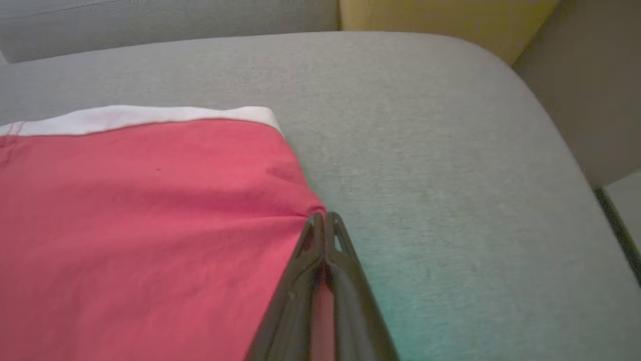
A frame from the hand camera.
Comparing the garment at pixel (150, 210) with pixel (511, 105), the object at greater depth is pixel (511, 105).
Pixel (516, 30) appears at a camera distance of 35 cm.
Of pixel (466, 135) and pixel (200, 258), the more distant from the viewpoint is pixel (466, 135).
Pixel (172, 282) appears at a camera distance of 12 cm.
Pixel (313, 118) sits 19 cm from the camera.
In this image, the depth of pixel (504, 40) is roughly 37 cm.
